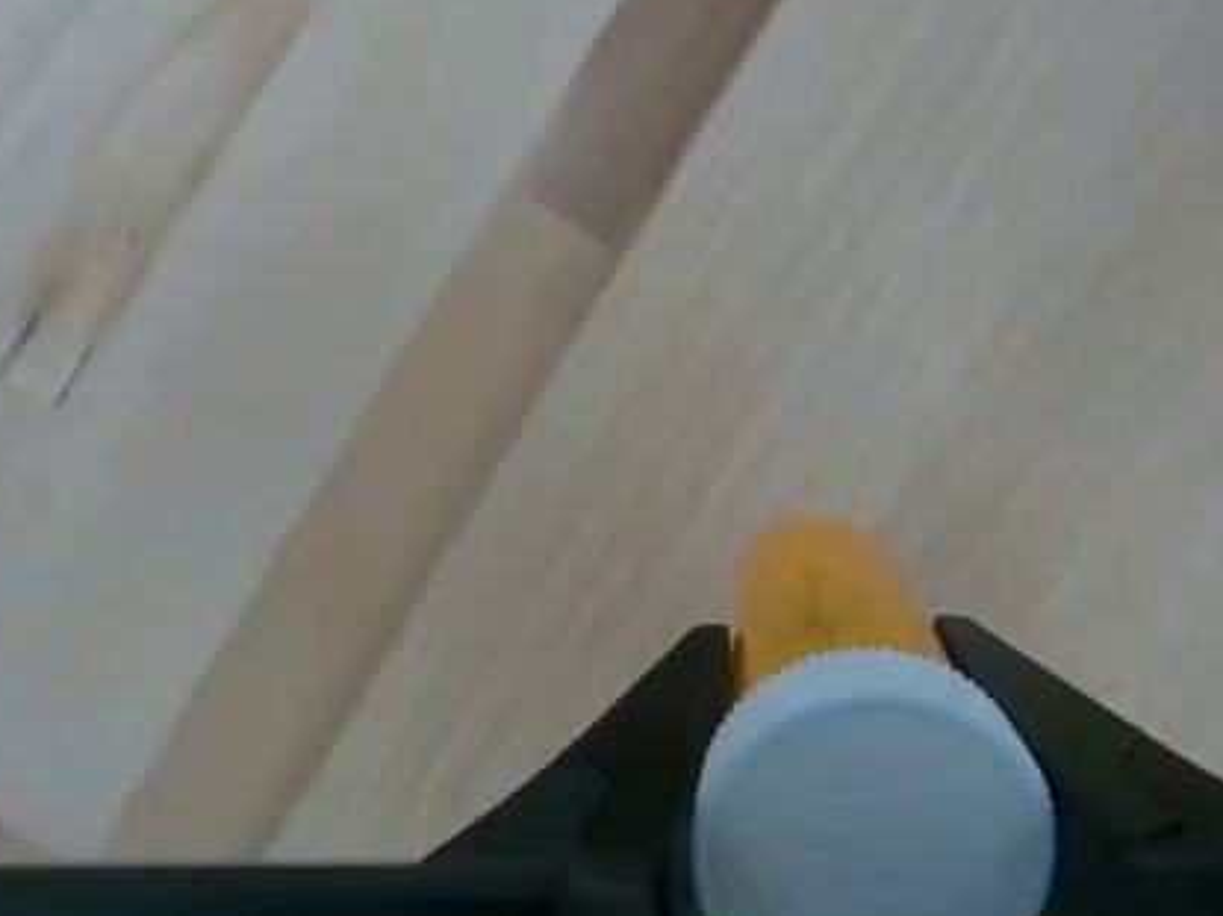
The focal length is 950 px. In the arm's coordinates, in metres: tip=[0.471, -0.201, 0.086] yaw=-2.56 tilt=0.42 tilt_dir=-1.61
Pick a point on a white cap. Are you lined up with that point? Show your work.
White cap: at (873, 823)
Spot straight below the gripper: (731, 619)
Offset right in the picture ≈ -0.012 m, after correcting for the viewing angle (in raw pixels, the point is right of the landing spot)
Offset up in the picture ≈ -0.002 m
Picture right, in the arm's axes = (cos(yaw), sin(yaw)) = (cos(-2.56), sin(-2.56)) = (-0.836, -0.549)
Picture up, in the arm's axes = (-sin(yaw), cos(yaw)) = (0.549, -0.836)
Move = offset right × picture right + offset up × picture up = -0.012 × (-0.836, -0.549) + (-0.002) × (0.549, -0.836) = (0.009, 0.008) m
Target = tip + move = (0.471, -0.201) + (0.009, 0.008) = (0.480, -0.193) m
Distance to move = √(0.009² + 0.008²) = 0.012 m
Lined up (within 0.02 m)? 0.012 < 0.02, so yes
